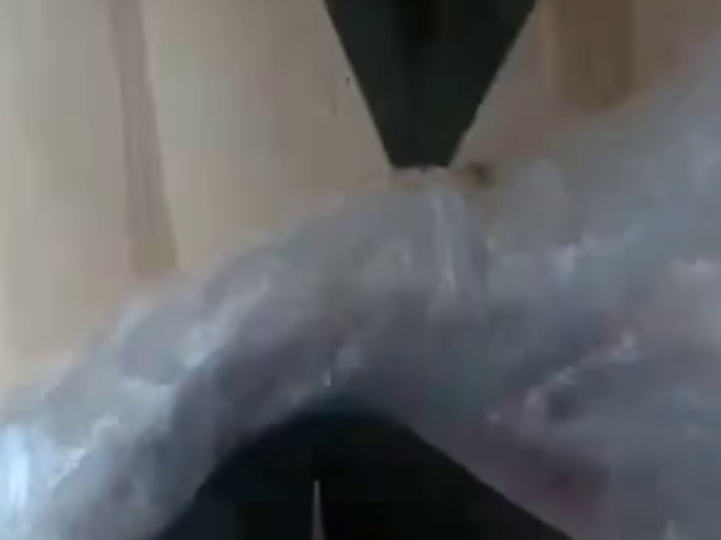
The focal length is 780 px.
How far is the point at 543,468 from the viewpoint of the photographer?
15.9cm

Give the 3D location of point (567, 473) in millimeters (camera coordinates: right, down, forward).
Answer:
(39, 40, 159)

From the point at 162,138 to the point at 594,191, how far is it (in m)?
0.092

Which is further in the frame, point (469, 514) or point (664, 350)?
point (664, 350)

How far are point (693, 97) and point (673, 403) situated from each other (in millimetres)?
60

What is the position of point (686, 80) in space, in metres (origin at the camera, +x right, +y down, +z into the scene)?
(0.062, -0.037, 0.165)

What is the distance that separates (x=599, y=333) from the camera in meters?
0.160

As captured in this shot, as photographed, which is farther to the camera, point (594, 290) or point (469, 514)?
point (594, 290)

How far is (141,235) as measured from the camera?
174mm

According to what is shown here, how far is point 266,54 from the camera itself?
0.559 feet

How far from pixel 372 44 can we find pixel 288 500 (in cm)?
7.5

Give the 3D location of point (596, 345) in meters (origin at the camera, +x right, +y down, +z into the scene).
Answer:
(0.045, 0.015, 0.160)

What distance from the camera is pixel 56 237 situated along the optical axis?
174 mm

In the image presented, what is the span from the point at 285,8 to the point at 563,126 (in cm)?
6.3

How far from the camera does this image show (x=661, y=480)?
0.160 m

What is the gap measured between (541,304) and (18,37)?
0.128 m

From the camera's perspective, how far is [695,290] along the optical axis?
161 mm

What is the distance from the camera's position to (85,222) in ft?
0.570

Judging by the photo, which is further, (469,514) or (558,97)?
(558,97)

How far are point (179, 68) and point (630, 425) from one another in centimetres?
11.9

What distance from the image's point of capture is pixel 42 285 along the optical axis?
175 mm
